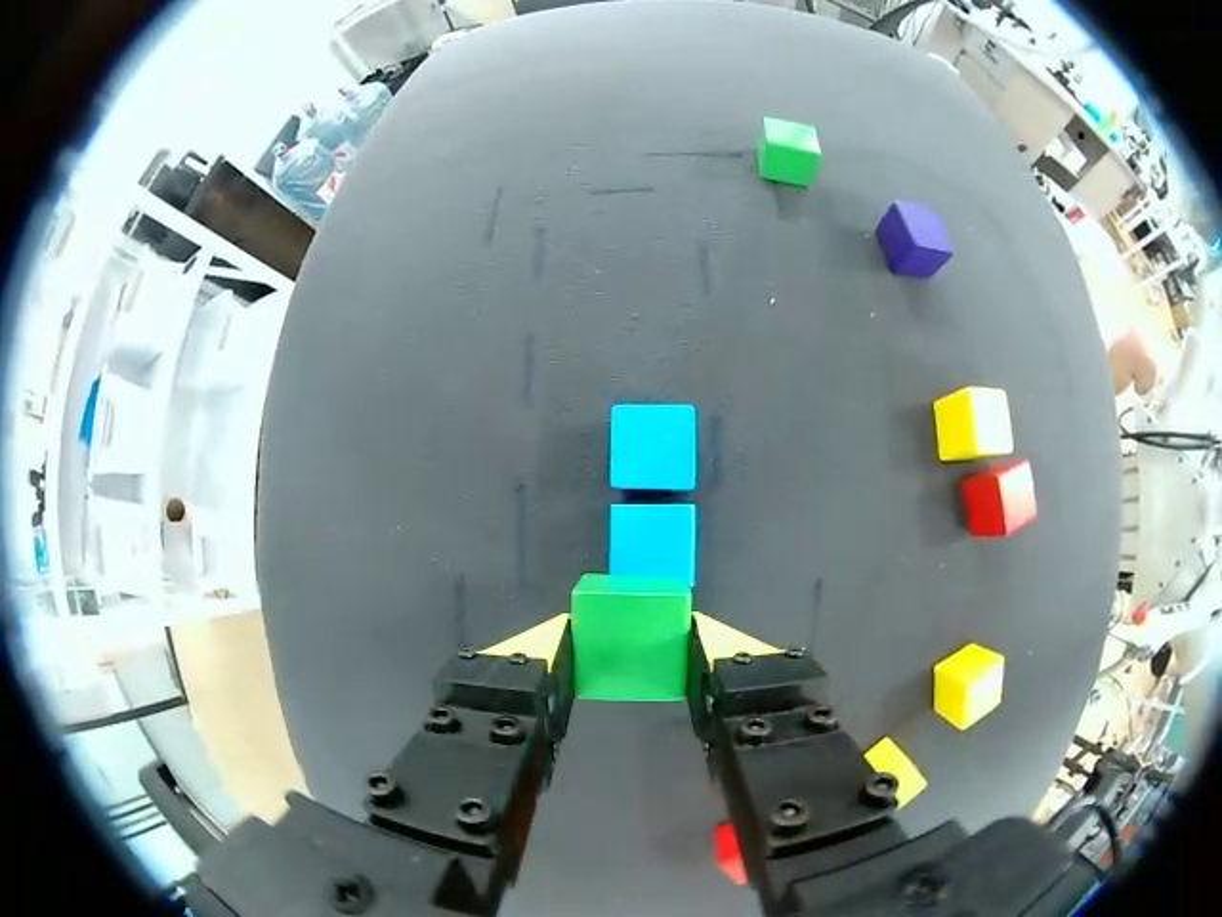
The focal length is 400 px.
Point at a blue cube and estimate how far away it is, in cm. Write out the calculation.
Location: (652, 434)
Edges: (653, 405), (653, 490)
Span in pixels = 490 − 405 = 85 px
Physical span ≈ 3.0 cm
Distance = focal length × physical span ÷ span in pixels = 400 × 3.0 ÷ 85 = 14.1 cm
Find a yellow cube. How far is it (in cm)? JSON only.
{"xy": [969, 415], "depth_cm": 13.1}
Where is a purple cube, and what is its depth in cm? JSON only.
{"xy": [913, 237], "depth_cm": 13.7}
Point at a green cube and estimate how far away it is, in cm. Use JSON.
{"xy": [791, 153], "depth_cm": 15.2}
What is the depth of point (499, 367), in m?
0.182
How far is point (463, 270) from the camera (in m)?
0.191
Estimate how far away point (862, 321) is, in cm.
16.7
